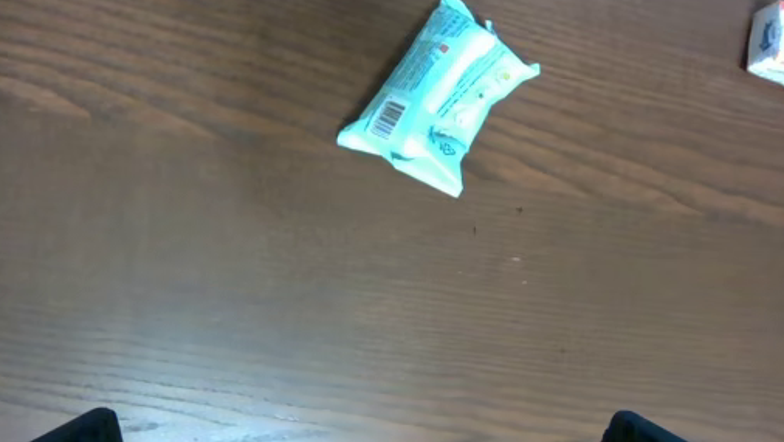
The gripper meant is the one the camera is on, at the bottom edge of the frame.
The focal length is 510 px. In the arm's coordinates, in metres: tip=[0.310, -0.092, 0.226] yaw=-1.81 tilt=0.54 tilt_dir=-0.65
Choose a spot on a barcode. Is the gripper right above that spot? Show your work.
Barcode: at (383, 124)
Where the gripper would land: (271, 323)
Offset right in the image ~ 0.063 m
Offset up in the image ~ 0.125 m
Image right, in the arm's axes = (cos(yaw), sin(yaw)) = (cos(-1.81), sin(-1.81)) = (-0.237, -0.972)
Image up, in the arm's axes = (-sin(yaw), cos(yaw)) = (0.972, -0.237)
Move = offset right * image right + offset up * image up = 0.063 * (-0.237, -0.972) + 0.125 * (0.972, -0.237) = (0.107, -0.091) m
New position = tip + move = (0.310, -0.092) + (0.107, -0.091) = (0.417, -0.183) m
Distance to move = sqrt(0.107**2 + (-0.091)**2) = 0.140 m
Lined up (within 0.02 m)? 0.140 >= 0.02, so no
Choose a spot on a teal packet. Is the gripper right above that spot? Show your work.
Teal packet: at (459, 72)
Where the gripper would land: (271, 323)
Offset right in the image ~ 0.112 m
Offset up in the image ~ 0.161 m
Image right, in the arm's axes = (cos(yaw), sin(yaw)) = (cos(-1.81), sin(-1.81)) = (-0.237, -0.972)
Image up, in the arm's axes = (-sin(yaw), cos(yaw)) = (0.972, -0.237)
Move = offset right * image right + offset up * image up = 0.112 * (-0.237, -0.972) + 0.161 * (0.972, -0.237) = (0.130, -0.147) m
New position = tip + move = (0.310, -0.092) + (0.130, -0.147) = (0.440, -0.239) m
Distance to move = sqrt(0.130**2 + (-0.147)**2) = 0.196 m
Lined up (within 0.02 m)? 0.196 >= 0.02, so no
